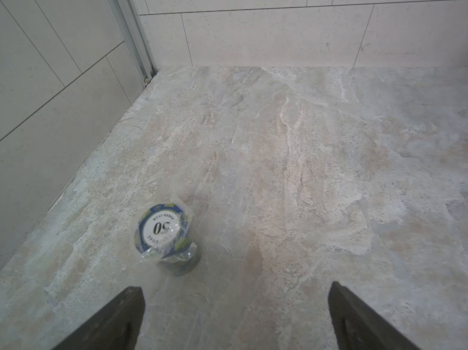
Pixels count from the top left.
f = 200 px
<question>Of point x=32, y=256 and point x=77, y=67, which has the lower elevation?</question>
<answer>Point x=32, y=256.</answer>
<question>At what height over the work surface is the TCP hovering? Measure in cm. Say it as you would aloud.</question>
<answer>Six centimetres.</answer>
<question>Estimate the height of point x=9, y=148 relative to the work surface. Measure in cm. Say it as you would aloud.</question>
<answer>Four centimetres.</answer>
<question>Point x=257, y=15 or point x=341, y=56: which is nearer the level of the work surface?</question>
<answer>Point x=341, y=56.</answer>
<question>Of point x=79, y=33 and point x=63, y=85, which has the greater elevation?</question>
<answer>Point x=79, y=33.</answer>
